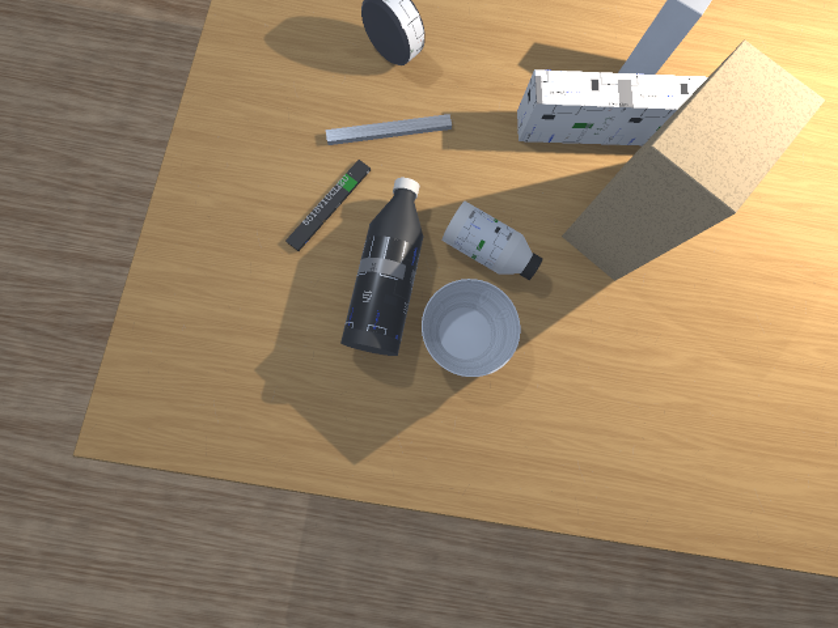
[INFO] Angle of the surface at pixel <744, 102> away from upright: 90 deg
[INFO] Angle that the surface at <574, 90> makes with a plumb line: 90 deg
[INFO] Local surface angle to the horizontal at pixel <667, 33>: 90 deg
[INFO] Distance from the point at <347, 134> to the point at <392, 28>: 13 centimetres
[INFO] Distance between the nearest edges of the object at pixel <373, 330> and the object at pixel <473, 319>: 2 centimetres
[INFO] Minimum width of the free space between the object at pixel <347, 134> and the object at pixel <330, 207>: 3 centimetres
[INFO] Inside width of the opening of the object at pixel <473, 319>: 11 centimetres
